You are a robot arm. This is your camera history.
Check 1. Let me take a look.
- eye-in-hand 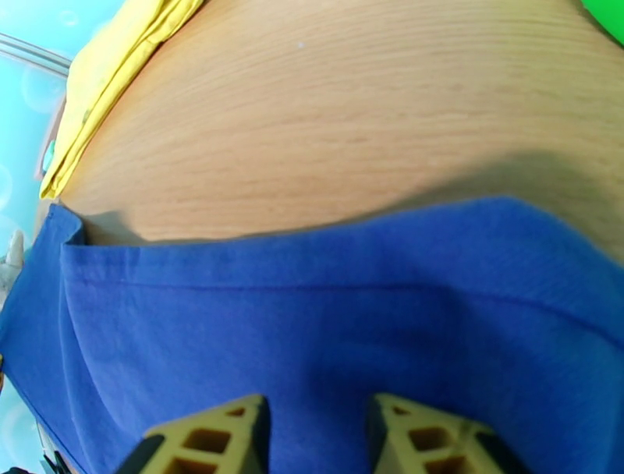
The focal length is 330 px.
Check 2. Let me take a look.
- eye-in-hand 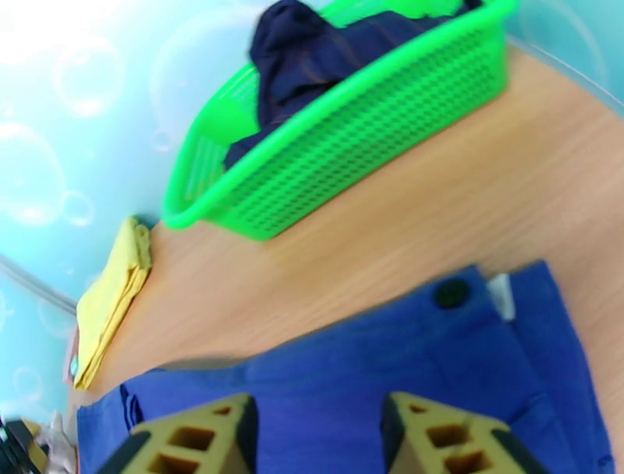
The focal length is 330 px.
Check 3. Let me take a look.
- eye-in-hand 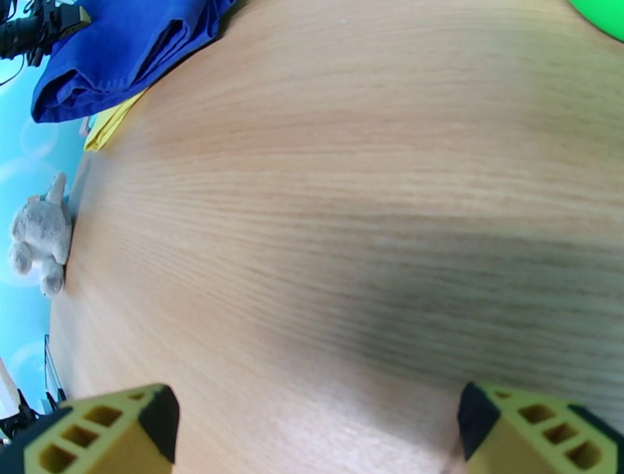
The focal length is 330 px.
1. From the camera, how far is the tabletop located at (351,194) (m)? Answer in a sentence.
The depth at the tabletop located at (351,194) is 0.137 metres.
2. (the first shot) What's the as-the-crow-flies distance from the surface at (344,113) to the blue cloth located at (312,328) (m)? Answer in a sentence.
Measured point to point, the surface at (344,113) and the blue cloth located at (312,328) are 0.079 metres apart.
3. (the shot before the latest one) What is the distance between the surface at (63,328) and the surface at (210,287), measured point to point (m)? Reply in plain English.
Straight-line distance, the surface at (63,328) to the surface at (210,287): 0.779 metres.
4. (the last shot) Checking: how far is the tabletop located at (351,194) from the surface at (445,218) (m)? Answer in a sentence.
The 3D distance between the tabletop located at (351,194) and the surface at (445,218) comes to 0.042 metres.
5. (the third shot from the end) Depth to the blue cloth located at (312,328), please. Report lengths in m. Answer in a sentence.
The distance between the lens and the blue cloth located at (312,328) is 0.106 metres.
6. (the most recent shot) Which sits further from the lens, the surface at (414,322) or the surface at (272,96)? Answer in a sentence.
In terms of distance to the camera, between the surface at (272,96) and the surface at (414,322) the larger belongs to the surface at (272,96).
